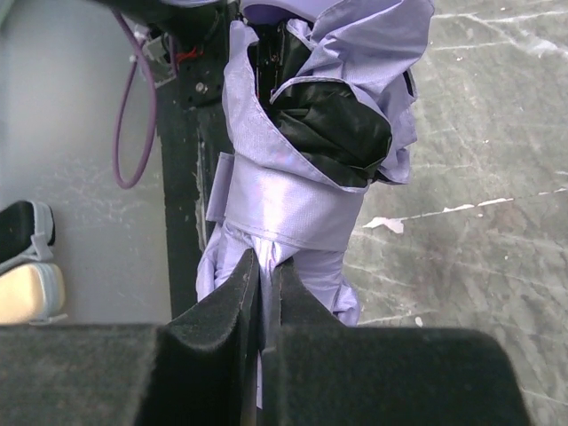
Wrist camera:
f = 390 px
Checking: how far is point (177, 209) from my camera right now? 43.4cm.
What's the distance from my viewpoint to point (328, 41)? 12.4cm.
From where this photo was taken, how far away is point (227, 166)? 15.9cm.
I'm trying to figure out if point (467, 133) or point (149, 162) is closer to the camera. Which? Point (467, 133).
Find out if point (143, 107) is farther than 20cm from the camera Yes.
